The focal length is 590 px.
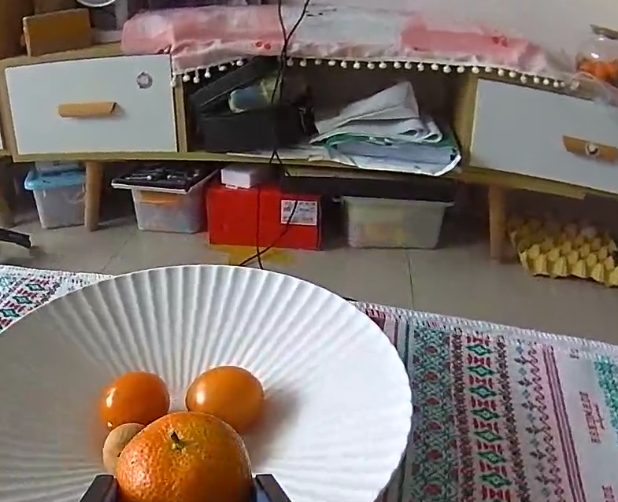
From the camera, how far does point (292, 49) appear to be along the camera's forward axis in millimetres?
1007

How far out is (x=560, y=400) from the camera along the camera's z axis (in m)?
0.314

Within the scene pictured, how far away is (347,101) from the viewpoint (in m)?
1.169

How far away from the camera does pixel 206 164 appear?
1188mm

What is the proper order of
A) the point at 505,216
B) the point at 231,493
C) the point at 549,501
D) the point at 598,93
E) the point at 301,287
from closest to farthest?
the point at 231,493 → the point at 549,501 → the point at 301,287 → the point at 598,93 → the point at 505,216

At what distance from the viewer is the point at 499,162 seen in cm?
104.9

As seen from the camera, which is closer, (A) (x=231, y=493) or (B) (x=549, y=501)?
(A) (x=231, y=493)

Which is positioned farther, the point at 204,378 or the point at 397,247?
the point at 397,247

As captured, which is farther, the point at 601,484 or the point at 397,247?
the point at 397,247

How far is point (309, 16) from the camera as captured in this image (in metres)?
1.040

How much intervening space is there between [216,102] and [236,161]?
0.489ft

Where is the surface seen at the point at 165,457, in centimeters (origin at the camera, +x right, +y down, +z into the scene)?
(-3.2, 4.7, 12.4)

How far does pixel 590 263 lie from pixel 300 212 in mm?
626

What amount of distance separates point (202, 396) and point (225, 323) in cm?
6.3

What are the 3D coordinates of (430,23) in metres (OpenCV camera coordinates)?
(0.243, -0.433, 1.042)

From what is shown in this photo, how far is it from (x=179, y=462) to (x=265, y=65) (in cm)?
97.5

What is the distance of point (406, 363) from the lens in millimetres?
333

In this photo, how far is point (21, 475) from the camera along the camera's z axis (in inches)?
8.21

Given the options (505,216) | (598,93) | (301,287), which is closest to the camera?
(301,287)

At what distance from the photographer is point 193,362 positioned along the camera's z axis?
0.983ft

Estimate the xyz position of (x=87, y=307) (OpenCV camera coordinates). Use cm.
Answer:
(-12.2, 3.0, 30.8)

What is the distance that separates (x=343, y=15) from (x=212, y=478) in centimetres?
105.2

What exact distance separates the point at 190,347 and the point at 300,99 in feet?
2.867
